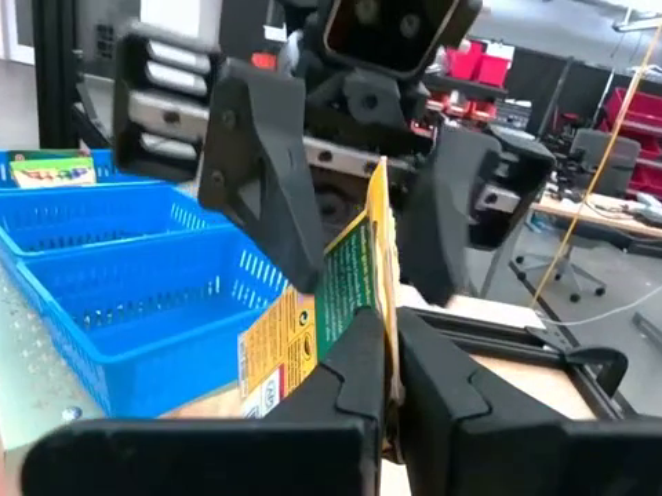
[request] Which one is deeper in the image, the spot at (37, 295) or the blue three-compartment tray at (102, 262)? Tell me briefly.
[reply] The blue three-compartment tray at (102, 262) is more distant.
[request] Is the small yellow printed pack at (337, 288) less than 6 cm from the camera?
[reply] no
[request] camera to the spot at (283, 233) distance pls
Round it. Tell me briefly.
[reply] That's 13 cm.
